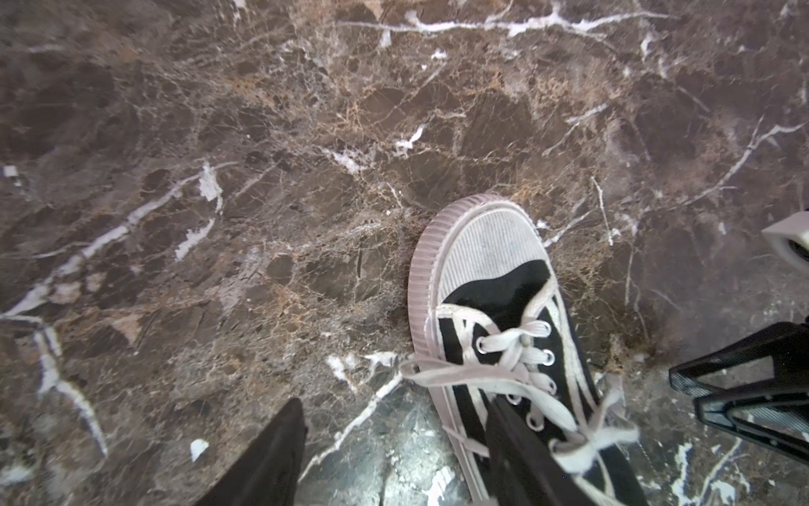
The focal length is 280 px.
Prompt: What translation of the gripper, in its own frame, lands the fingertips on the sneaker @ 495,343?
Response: 5.7 centimeters right, 2.3 centimeters down and 5.6 centimeters forward

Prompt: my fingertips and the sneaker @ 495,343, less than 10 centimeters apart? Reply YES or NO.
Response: YES

